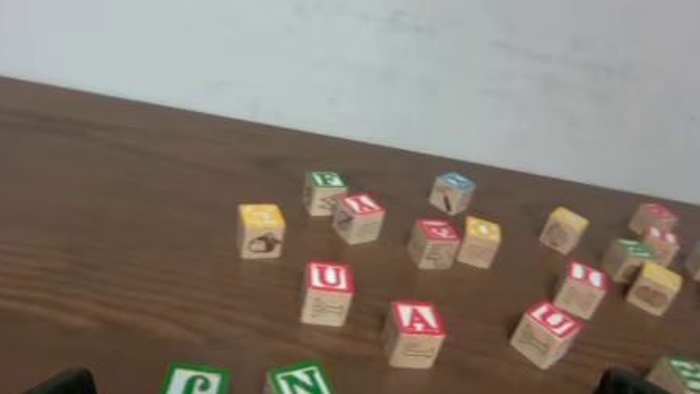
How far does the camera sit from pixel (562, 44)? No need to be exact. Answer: The camera is 58 centimeters from pixel (562, 44).
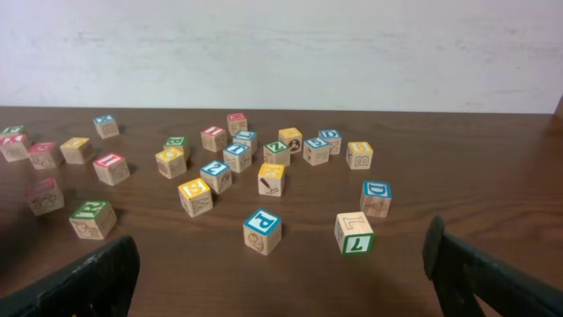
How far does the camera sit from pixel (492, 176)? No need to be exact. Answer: The camera is 41 centimeters from pixel (492, 176).
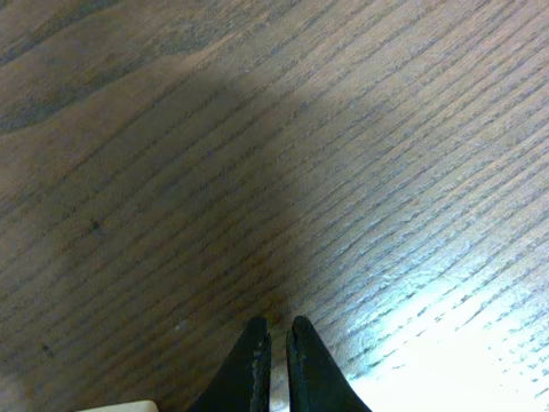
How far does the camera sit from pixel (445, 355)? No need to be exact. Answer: The camera is 10 centimeters from pixel (445, 355).
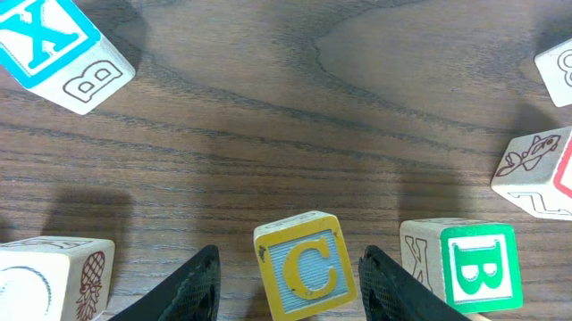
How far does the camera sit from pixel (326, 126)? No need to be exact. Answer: The camera is 13 centimeters from pixel (326, 126).
